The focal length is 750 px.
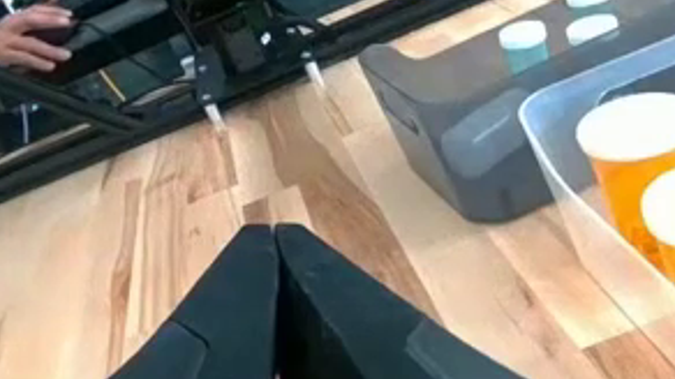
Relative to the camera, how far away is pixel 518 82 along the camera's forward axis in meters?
0.390

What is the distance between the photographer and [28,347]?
472 millimetres

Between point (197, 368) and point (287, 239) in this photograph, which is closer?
point (197, 368)

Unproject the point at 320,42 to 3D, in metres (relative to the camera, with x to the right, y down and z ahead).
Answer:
(-0.019, -0.150, 0.761)

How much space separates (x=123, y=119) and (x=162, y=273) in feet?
0.912

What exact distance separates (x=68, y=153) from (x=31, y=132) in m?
0.156

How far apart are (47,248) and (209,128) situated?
196 mm

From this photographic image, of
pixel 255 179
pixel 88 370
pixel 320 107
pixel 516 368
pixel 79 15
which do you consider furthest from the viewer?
pixel 79 15

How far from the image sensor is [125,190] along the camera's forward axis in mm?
649

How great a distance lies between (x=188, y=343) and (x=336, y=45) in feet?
2.280

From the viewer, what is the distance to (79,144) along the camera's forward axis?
0.757 meters

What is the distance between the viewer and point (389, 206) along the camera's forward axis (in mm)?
481

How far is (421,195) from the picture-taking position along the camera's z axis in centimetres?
48.0

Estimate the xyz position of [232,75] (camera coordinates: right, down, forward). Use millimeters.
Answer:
(-107, -115, 744)

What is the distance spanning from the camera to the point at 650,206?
297mm

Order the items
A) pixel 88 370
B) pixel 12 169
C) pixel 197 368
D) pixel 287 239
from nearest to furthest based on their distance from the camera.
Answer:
pixel 197 368 → pixel 287 239 → pixel 88 370 → pixel 12 169

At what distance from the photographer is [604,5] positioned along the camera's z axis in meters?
0.489

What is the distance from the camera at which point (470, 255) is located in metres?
0.413

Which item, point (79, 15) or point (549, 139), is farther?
point (79, 15)

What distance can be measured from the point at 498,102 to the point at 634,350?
0.133 metres

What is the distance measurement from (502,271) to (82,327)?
0.861 ft

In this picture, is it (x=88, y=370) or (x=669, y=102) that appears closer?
(x=669, y=102)

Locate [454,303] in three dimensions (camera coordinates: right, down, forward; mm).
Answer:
(54, 54, 382)
